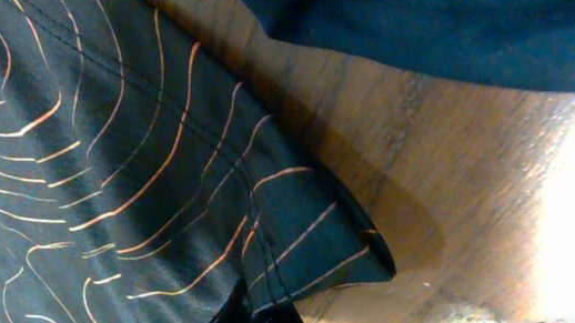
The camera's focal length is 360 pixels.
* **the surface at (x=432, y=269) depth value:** 2.8 inches.
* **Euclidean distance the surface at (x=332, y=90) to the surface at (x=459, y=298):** 1.8 inches.
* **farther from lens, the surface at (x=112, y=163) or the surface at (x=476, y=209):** The surface at (x=112, y=163).
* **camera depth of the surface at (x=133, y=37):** 3.2 inches.
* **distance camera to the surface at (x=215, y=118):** 3.2 inches.
